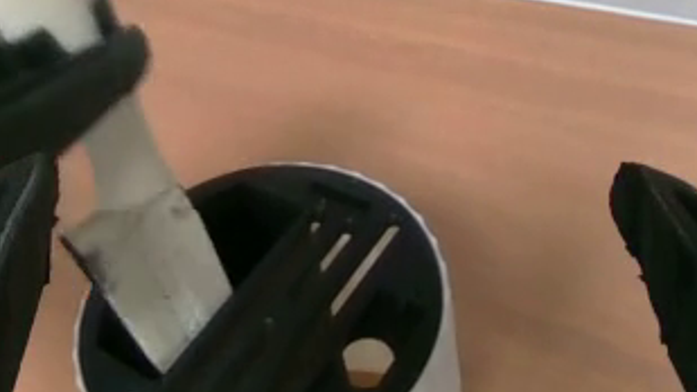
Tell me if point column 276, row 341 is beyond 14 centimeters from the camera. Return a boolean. True
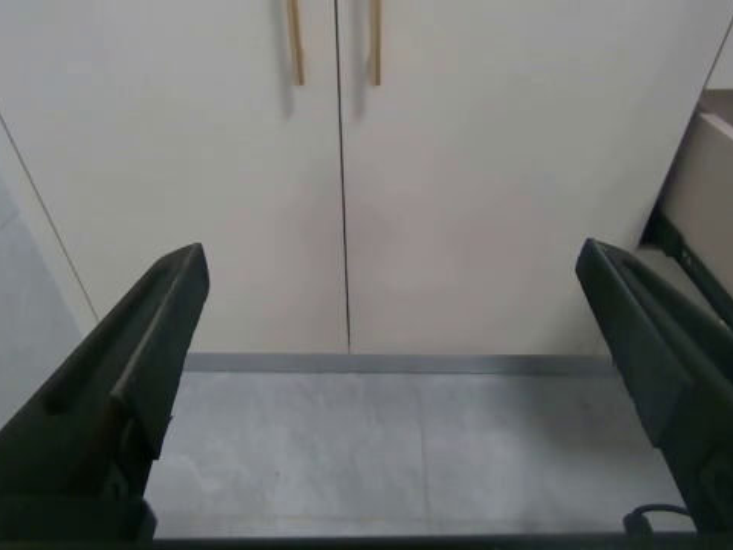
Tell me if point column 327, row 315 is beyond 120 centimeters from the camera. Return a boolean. False
